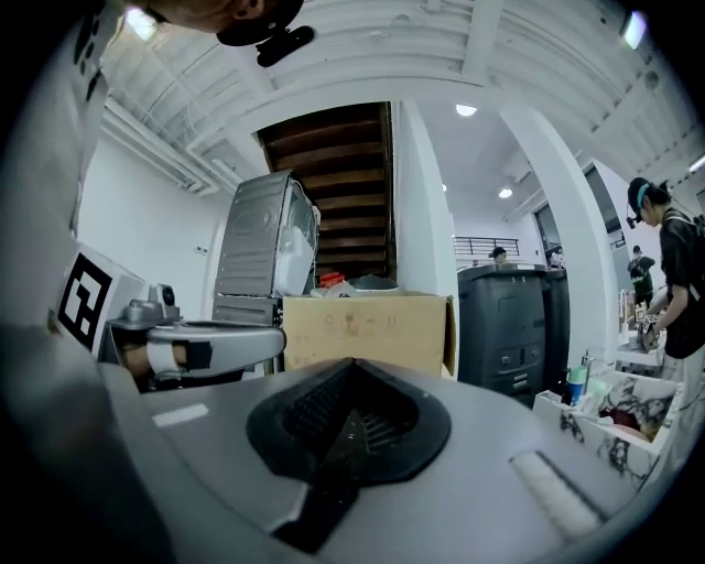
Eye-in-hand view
> Tell me if point (277, 175) is beyond 1.6 m from the camera. (yes/no)
no
> Depth check: is point (209, 307) in front of point (281, 299) from the camera's point of view? (yes/no)
no
> what depth is point (325, 170) at
(in meters) Round it. Just the number.
1.6
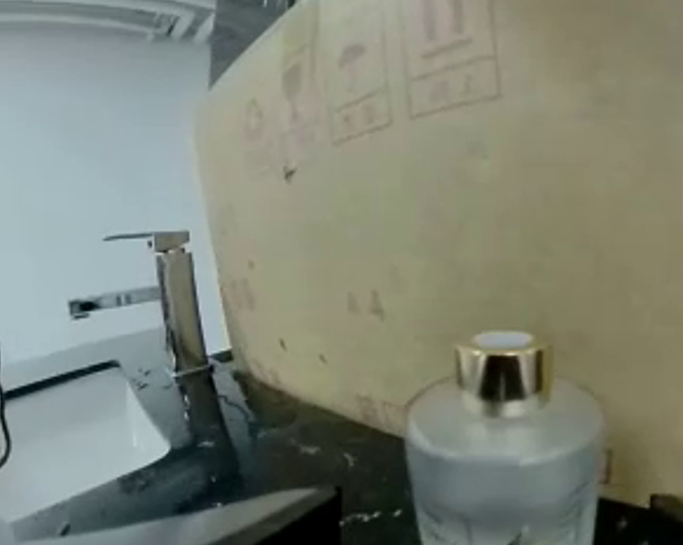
> Tell me if point (670, 443) is beyond 0.07 m from the camera. (yes/no)
yes
> Depth check: is point (525, 134) in front of point (389, 225) from the camera's point of view? (yes/no)
yes
> what depth is point (401, 214) at
(in meters) Round it. Just the number.
0.2
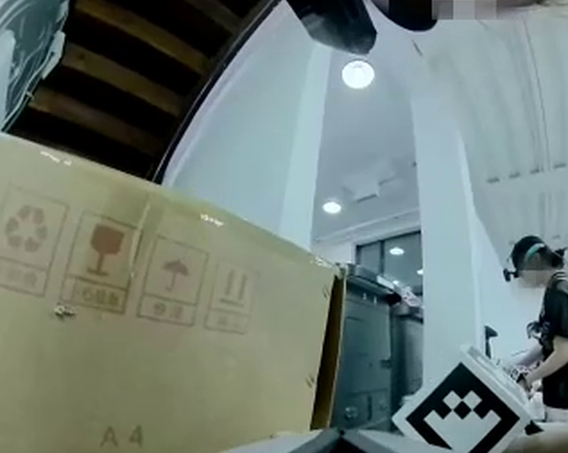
> Tell me if point (187, 178) is beyond 0.7 m from the camera. (yes/no)
yes
> Depth check: is point (147, 249) in front of point (473, 439) from the camera's point of view? (yes/no)
no
> what depth is point (185, 269) at
(in meters) Round it. Just the number.
0.2
